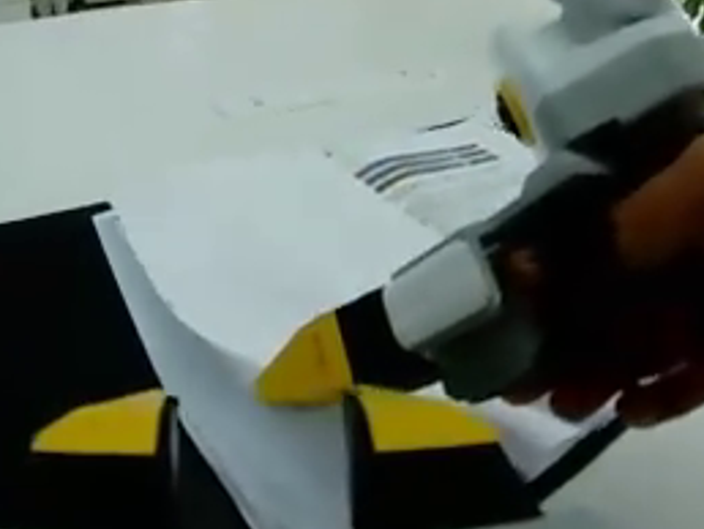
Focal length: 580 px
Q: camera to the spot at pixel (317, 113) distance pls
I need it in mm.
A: I'd estimate 546 millimeters.
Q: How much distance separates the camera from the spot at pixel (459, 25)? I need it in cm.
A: Depth: 91.7 centimeters.
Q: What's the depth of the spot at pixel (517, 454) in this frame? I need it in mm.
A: That's 236 millimeters.
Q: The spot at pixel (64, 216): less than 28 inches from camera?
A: yes
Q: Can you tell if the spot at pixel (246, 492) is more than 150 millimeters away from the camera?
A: yes
